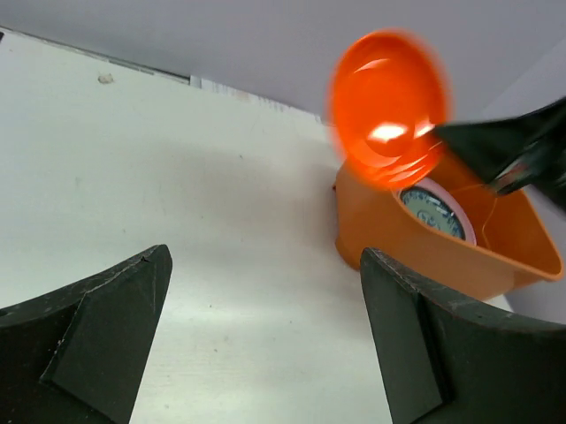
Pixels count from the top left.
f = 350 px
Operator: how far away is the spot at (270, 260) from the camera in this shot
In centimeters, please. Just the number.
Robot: 52.7
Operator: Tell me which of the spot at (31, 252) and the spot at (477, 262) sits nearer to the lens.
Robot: spot at (31, 252)
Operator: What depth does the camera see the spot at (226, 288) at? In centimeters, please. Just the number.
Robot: 46.8
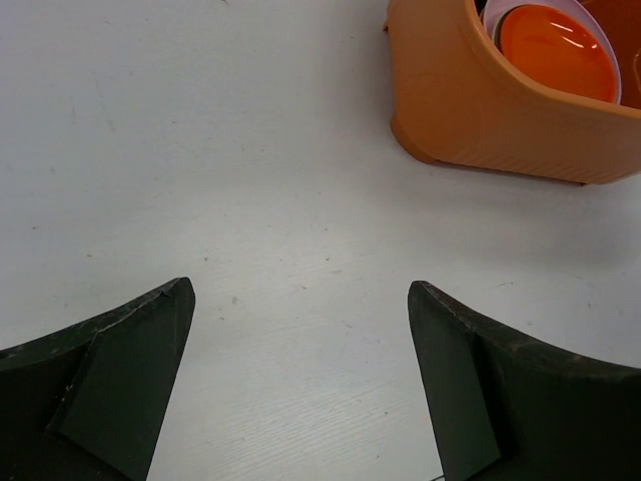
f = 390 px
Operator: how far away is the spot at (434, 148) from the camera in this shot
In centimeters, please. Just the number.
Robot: 41.4
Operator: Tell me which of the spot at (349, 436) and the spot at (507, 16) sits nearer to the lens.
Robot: spot at (349, 436)
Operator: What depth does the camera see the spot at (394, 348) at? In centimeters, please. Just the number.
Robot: 38.1
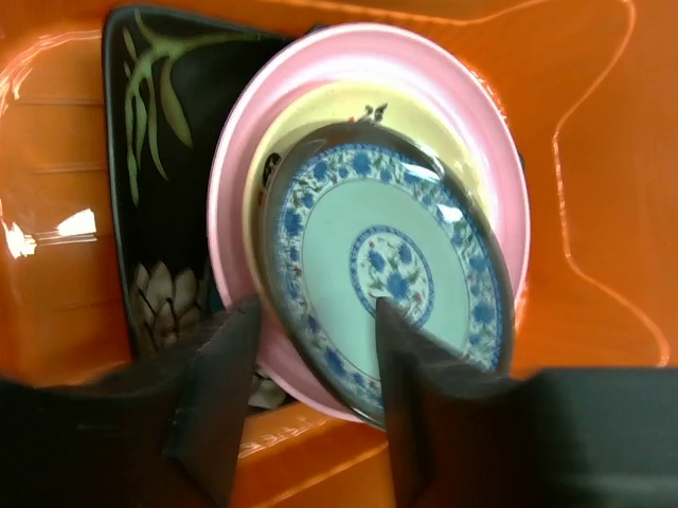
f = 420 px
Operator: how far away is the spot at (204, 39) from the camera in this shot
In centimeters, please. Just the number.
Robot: 19.2
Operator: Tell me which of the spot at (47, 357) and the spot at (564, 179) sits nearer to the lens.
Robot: spot at (47, 357)
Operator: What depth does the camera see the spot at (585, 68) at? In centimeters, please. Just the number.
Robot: 28.0
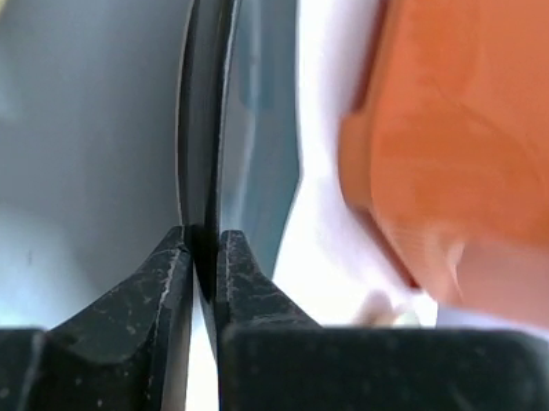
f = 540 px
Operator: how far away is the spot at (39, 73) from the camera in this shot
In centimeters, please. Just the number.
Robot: 16.1
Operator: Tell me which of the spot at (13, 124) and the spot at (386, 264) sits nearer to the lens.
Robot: spot at (13, 124)
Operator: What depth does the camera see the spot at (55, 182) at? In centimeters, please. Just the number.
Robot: 17.2
